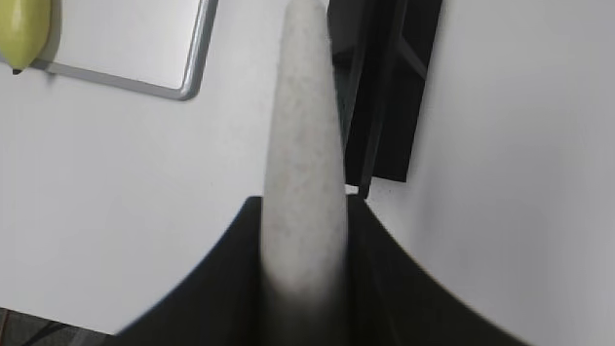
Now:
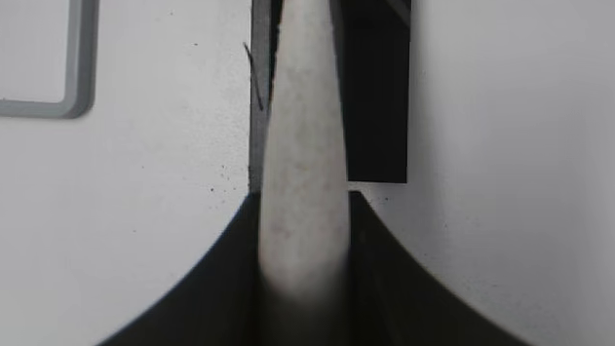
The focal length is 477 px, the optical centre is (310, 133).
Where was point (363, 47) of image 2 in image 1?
[392, 86]
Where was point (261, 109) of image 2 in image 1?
hidden
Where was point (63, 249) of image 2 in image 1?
[163, 191]
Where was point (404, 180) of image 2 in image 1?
[404, 180]
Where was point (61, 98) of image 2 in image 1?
[179, 86]
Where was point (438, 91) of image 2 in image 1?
[438, 124]
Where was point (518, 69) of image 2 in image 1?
[494, 118]
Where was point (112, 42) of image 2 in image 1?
[219, 54]
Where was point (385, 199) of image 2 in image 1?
[391, 191]
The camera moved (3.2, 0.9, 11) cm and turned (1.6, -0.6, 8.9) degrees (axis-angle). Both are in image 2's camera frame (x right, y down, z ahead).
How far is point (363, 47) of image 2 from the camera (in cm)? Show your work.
Same point in image 1: (392, 86)
Lens distortion: small
Corrected for the turn = (392, 86) rotated by (-1.6, 0.6, -8.9) degrees = (390, 87)
Parallax in y = 87 - 47 = 40 px
Pixels from centre = 87 - 133 = -46 px
Depth = (focal length * move down - pixels from centre * move ahead) / parallax = (477 * 0.9 - (-46) * 11) / 40 = (429.3 - (-506)) / 40 = 935.3 / 40 = 23.4 cm
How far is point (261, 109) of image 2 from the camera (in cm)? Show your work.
Same point in image 1: hidden, so can't triangulate
Estimated depth: about 24.1 cm
